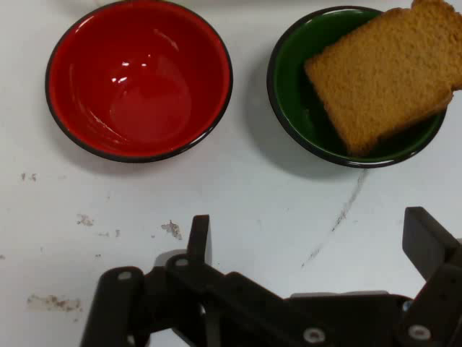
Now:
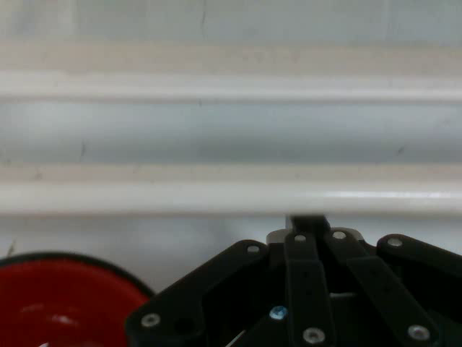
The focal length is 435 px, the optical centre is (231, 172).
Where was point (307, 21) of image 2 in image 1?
out of view
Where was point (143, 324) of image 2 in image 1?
on the gripper
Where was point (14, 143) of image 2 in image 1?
out of view
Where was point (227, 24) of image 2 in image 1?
out of view
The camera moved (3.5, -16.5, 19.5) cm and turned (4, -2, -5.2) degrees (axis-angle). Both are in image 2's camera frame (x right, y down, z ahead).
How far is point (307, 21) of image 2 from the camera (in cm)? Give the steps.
Same point in image 1: out of view, so can't triangulate
Depth by eye ~ 31.6 cm
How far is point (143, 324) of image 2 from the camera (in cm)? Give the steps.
Same point in image 1: it moves with the camera, so can't triangulate
Depth by eye ~ 10.4 cm
